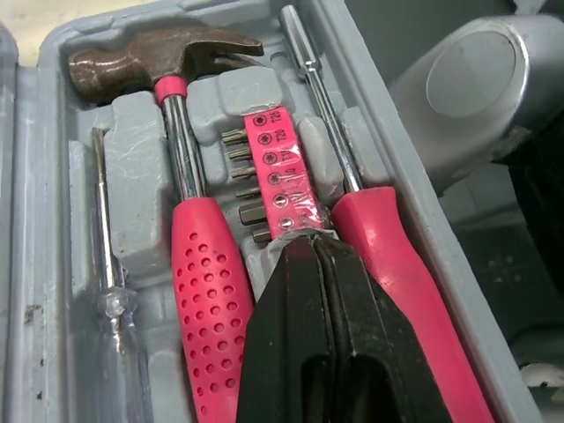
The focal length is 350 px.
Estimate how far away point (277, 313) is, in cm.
6.5
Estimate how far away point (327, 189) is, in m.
0.112
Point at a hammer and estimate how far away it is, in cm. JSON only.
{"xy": [185, 176], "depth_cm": 11.4}
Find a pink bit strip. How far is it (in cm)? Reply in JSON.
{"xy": [269, 164], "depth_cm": 11.1}
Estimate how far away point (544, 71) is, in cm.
21.2
